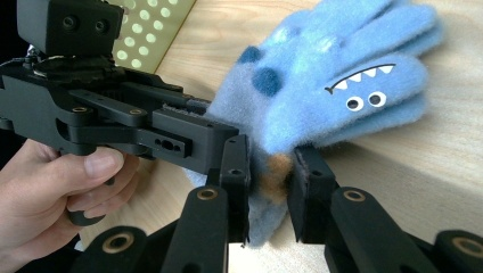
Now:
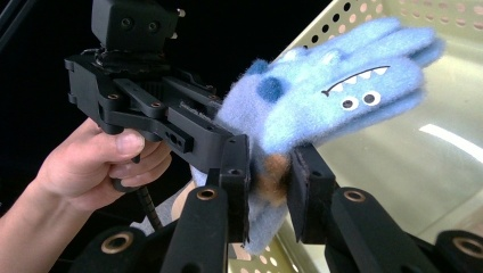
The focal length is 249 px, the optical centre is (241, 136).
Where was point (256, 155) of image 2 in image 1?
moved
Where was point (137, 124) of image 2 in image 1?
moved
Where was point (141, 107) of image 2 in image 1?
moved
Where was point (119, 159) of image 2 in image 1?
moved
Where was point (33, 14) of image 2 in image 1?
out of view
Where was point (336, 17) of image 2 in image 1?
out of view
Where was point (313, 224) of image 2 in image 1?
on the gripper
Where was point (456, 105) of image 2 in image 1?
out of view
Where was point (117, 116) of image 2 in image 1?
moved
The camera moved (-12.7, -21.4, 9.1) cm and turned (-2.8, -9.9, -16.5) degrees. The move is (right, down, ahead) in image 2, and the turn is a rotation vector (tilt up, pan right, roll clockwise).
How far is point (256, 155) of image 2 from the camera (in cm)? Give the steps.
Same point in image 1: it moved, so can't triangulate
Depth: about 11.7 cm
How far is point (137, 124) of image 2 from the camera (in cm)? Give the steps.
Same point in image 1: it moved, so can't triangulate
Depth: about 13.0 cm
